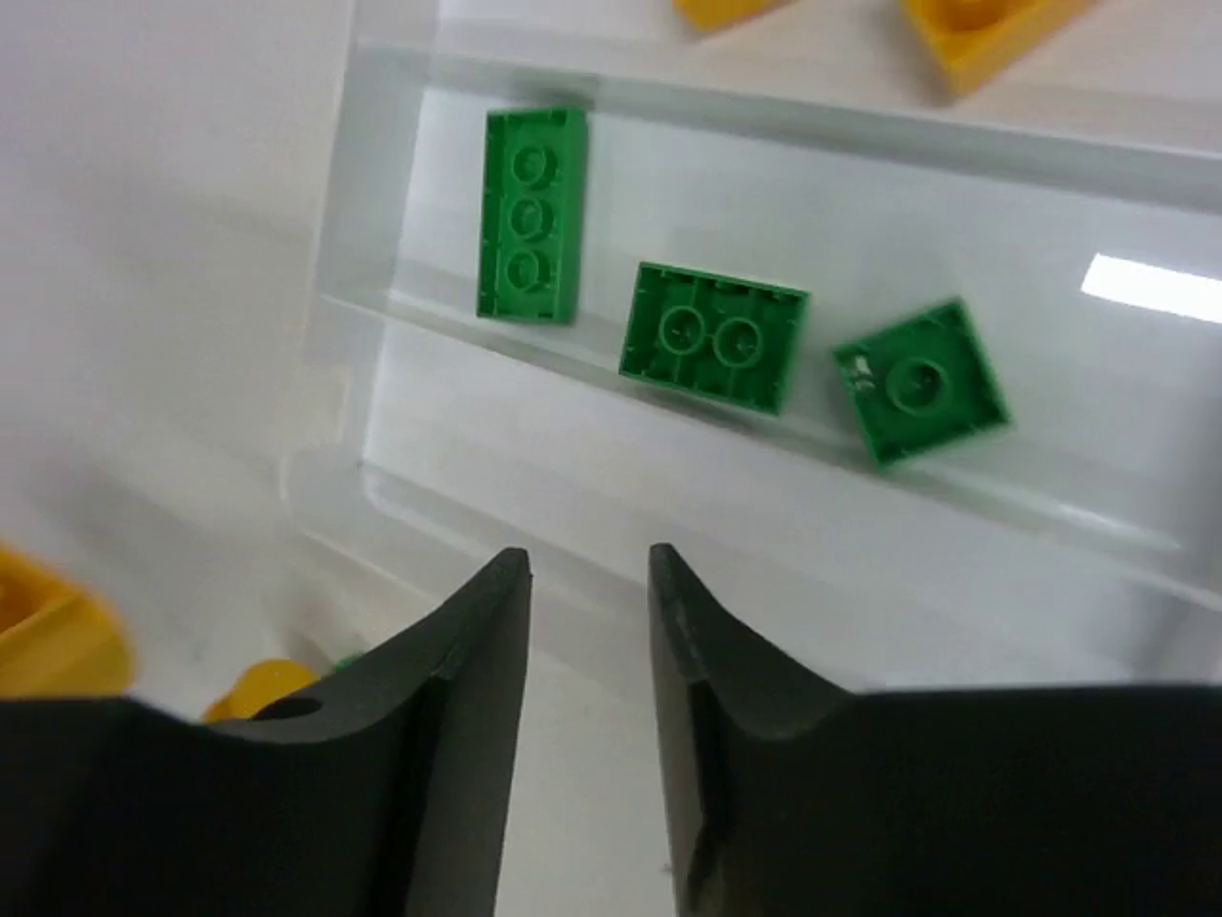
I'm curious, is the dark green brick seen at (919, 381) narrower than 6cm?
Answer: Yes
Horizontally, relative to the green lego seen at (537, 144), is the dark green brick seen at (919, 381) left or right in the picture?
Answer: Right
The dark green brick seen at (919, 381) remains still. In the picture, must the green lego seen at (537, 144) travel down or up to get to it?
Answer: Down
